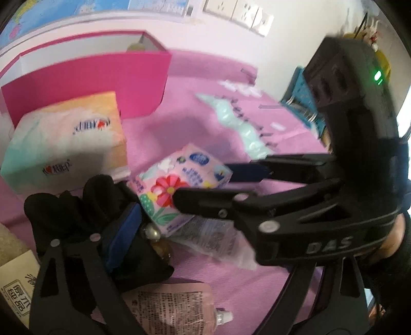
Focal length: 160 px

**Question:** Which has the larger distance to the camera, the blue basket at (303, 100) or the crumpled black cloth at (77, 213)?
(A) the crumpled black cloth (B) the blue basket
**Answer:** B

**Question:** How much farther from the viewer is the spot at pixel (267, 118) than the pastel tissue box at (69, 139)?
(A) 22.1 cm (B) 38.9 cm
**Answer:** A

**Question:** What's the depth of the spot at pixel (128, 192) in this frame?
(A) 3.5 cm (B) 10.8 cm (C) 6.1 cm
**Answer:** B

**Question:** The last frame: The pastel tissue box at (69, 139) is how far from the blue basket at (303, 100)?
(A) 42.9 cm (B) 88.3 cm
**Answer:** B

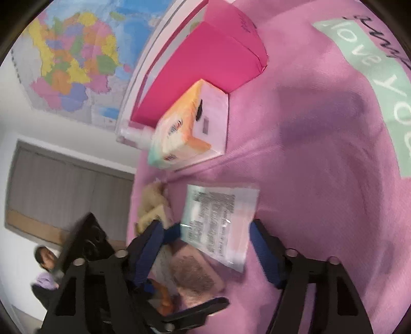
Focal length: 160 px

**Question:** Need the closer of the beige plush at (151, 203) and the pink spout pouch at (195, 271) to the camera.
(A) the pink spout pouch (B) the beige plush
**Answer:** A

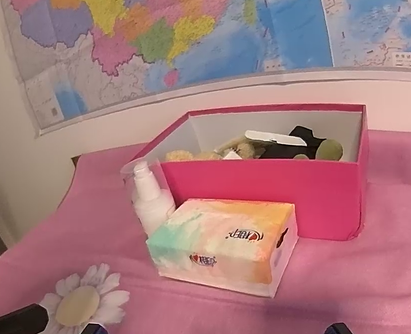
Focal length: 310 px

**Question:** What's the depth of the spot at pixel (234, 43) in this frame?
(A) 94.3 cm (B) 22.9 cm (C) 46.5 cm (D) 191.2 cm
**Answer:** C

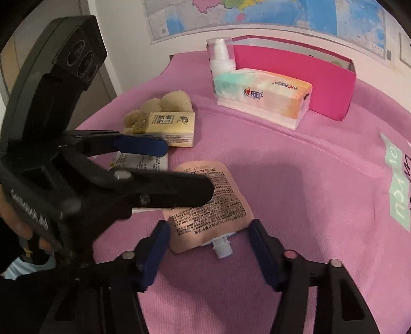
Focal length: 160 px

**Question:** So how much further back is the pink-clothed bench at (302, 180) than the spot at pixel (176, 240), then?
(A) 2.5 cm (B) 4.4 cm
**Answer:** A

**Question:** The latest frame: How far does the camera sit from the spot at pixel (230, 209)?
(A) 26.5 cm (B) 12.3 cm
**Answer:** B

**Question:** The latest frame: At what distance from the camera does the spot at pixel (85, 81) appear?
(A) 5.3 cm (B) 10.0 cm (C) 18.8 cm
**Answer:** B

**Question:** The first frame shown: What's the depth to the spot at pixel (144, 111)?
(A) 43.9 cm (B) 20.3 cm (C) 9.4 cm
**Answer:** B

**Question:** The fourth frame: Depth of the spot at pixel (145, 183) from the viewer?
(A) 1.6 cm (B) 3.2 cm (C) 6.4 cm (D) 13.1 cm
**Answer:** C

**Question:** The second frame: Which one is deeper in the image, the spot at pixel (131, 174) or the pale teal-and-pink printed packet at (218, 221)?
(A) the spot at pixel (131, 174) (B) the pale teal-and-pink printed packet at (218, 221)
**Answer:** A

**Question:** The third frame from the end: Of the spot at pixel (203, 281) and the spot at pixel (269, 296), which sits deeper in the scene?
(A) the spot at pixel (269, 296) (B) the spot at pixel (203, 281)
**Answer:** B

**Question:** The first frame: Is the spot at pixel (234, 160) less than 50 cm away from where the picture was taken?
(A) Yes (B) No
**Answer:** A

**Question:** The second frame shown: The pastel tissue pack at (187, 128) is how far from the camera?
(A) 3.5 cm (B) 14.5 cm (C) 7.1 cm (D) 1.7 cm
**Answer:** B

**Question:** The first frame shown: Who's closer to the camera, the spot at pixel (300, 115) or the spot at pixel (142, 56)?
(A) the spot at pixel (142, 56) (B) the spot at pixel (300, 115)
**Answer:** A

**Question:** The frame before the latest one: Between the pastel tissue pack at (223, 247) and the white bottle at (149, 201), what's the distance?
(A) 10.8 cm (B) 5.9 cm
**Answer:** A

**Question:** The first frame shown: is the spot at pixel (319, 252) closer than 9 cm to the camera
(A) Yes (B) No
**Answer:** A

